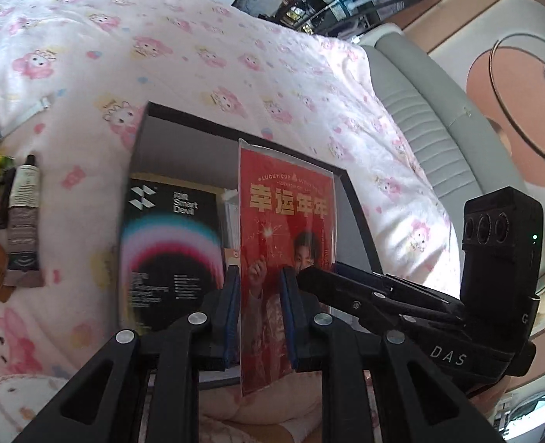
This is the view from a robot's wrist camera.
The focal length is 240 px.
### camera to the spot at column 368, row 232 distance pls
31.3 cm

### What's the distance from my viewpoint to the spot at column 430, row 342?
7.4 cm

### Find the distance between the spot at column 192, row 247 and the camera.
22.0 cm

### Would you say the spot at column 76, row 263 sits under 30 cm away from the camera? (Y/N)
Y

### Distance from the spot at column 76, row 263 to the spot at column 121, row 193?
9.6 cm

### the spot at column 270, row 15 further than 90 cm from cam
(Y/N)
Y

